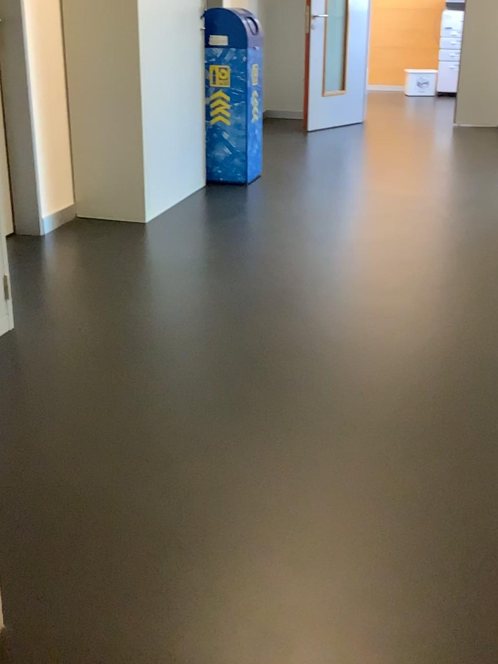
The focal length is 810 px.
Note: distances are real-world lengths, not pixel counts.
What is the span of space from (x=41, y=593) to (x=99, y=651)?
0.20 metres

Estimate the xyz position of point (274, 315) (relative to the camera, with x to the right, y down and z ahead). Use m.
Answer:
(0.09, -0.06, 3.01)

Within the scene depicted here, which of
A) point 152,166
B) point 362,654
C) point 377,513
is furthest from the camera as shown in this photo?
point 152,166

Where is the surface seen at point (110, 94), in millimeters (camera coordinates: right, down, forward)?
(-705, -1205, 4064)

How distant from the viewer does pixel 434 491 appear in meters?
1.96

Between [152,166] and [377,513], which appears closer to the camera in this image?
[377,513]

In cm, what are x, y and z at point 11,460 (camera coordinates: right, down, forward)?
(-59, 32, 208)

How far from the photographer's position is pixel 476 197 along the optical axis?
4.76 meters

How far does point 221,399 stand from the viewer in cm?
240

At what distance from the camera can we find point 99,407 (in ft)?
7.73

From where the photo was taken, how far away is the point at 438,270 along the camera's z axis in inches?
139

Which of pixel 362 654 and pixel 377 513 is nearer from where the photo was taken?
pixel 362 654

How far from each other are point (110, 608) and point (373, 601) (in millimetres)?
506

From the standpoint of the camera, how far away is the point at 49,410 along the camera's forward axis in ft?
7.64

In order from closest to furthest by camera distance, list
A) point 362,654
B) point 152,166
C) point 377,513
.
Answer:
point 362,654, point 377,513, point 152,166

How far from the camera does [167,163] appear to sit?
4.43 metres

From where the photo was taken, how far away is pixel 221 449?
2.14 m

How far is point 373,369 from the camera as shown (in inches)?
102

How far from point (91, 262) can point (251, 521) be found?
2033mm

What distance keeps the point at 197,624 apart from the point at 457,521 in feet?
2.12

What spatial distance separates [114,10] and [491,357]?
8.29 ft

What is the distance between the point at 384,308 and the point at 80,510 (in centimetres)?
158
